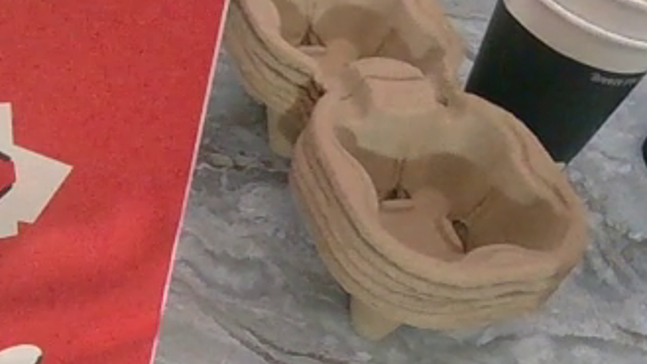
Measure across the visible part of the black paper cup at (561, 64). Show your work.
Actual size ≈ 7.1 cm
Endpoints: (488, 24), (622, 97)
Apparent size = sqrt((622 - 488)^2 + (97 - 24)^2) = 153 px
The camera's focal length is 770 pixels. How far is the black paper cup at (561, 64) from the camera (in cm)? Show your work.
Depth = focal length * actual size / apparent size = 770 * 7.1 / 153 = 35.7 cm
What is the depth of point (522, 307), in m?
0.297
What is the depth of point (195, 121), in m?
0.174
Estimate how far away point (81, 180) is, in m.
0.169
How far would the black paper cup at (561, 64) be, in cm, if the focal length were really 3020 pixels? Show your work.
Depth = focal length * actual size / apparent size = 3020 * 7.1 / 153 = 140.1 cm
